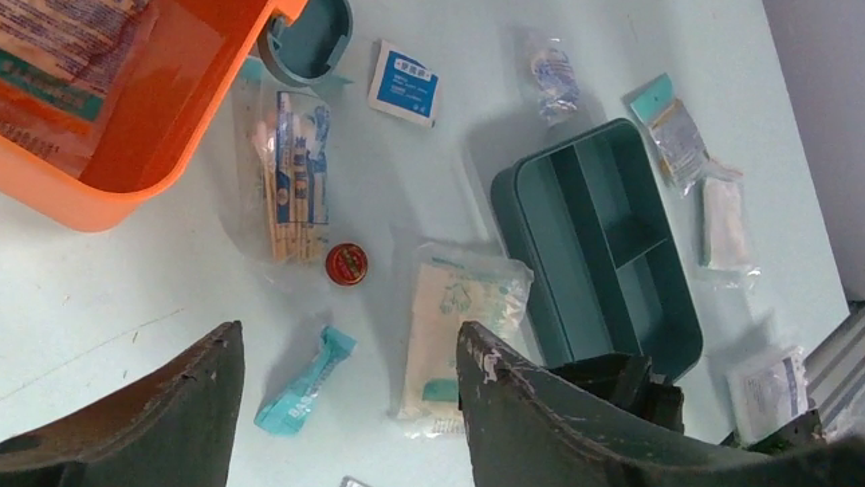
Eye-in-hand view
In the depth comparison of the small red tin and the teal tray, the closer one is the small red tin.
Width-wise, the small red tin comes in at 1 inch.
